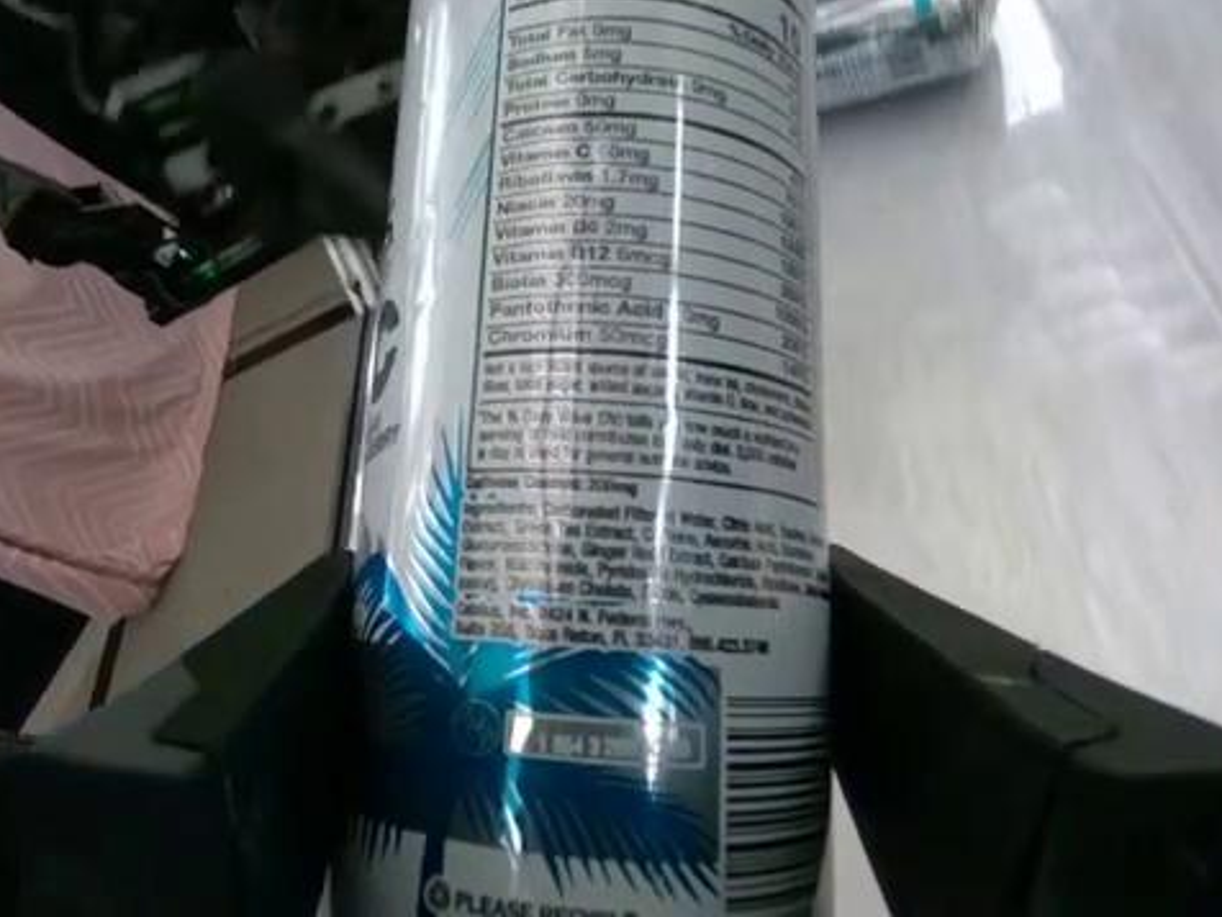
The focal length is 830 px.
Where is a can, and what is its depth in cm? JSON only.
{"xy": [591, 579], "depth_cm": 7.5}
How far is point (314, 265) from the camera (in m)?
2.36
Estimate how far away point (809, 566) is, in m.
0.08
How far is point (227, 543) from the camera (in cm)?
198.9
